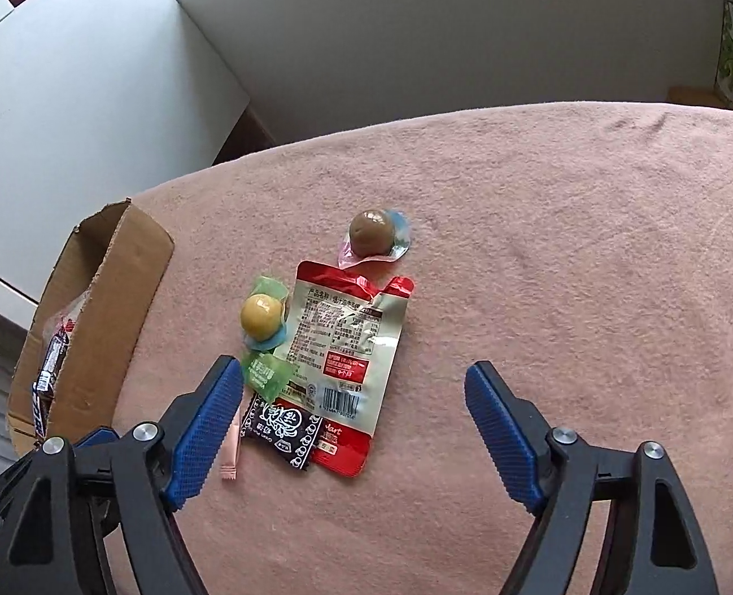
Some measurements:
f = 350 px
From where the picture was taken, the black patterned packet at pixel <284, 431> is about 0.159 m away.
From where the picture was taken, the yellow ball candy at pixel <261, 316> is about 0.191 m away.
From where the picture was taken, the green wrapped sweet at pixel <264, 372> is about 0.181 m away.
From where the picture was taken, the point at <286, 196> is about 0.252 m away.
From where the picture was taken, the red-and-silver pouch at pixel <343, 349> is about 0.162 m away.
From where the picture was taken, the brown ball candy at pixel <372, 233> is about 0.187 m away.
